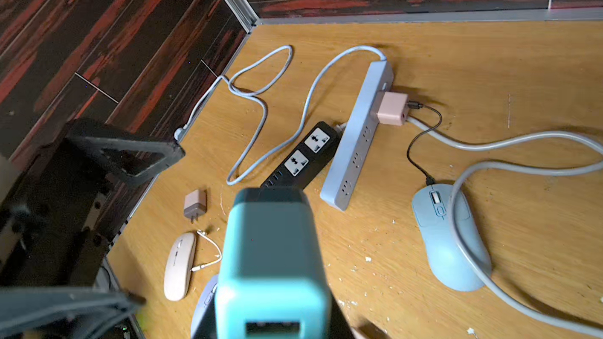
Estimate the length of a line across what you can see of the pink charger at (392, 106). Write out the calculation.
Physical span ≈ 4.5 cm
Endpoints: (390, 124), (394, 92)
Span in pixels = √((394 − 390)² + (124 − 92)²) = 32 px
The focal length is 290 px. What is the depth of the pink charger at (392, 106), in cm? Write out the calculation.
Depth = focal length × physical span / span in pixels = 290 × 4.5 / 32 = 40.8 cm
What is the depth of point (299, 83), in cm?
61.8
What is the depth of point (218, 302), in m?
0.066
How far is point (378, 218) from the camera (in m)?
0.396
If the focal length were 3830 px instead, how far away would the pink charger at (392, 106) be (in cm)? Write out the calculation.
Depth = focal length × physical span / span in pixels = 3830 × 4.5 / 32 = 538.6 cm
